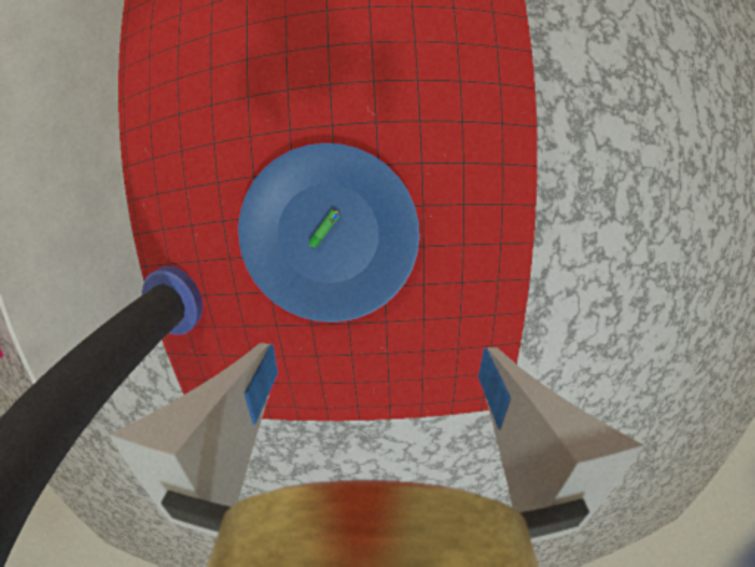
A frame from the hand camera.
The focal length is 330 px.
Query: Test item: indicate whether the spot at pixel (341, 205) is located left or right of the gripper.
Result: Looks like left.
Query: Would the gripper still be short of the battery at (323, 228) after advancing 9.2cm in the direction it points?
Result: yes
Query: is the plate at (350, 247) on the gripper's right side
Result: no
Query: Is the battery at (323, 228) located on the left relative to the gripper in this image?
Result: yes
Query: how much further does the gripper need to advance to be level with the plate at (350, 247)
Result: Looks like 8.7in.
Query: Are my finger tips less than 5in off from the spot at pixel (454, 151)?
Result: no
